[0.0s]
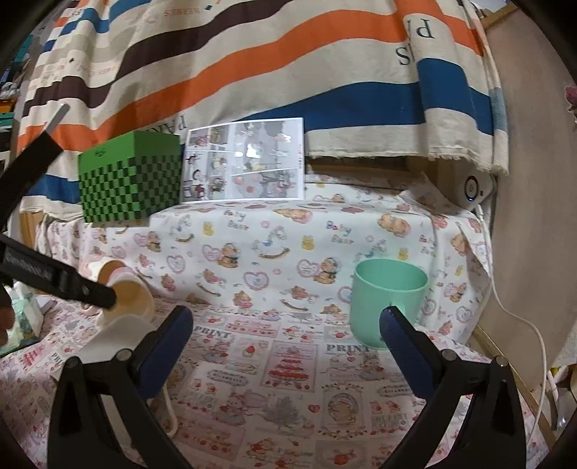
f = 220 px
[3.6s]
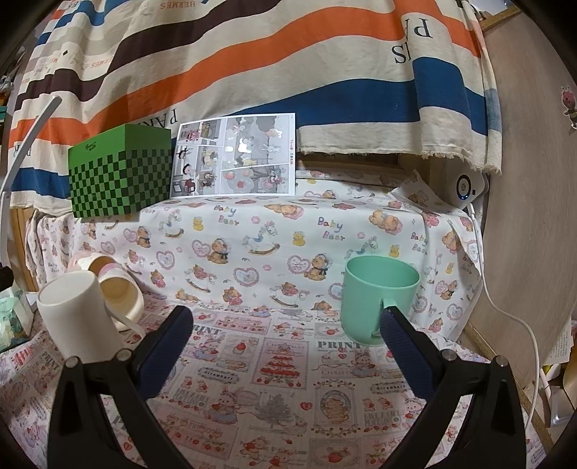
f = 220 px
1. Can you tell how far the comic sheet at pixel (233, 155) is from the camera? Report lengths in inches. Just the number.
13.7
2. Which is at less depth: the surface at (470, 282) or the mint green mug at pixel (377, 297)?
mint green mug at pixel (377, 297)
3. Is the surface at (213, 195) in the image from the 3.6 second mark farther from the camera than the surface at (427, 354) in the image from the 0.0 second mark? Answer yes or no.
yes
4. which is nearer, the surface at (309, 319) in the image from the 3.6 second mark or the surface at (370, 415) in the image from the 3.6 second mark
surface at (370, 415) in the image from the 3.6 second mark
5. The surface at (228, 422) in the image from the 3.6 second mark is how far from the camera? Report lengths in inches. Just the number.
5.3
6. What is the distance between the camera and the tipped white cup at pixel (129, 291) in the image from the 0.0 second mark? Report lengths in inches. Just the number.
10.8
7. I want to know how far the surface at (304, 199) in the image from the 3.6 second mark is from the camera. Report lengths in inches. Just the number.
12.5
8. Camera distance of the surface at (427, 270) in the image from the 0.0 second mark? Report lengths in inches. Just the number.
10.3
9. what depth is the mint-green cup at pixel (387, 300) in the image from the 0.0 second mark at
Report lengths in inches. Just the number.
7.6
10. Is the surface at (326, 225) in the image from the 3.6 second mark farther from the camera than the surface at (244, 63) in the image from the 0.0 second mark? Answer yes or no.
no
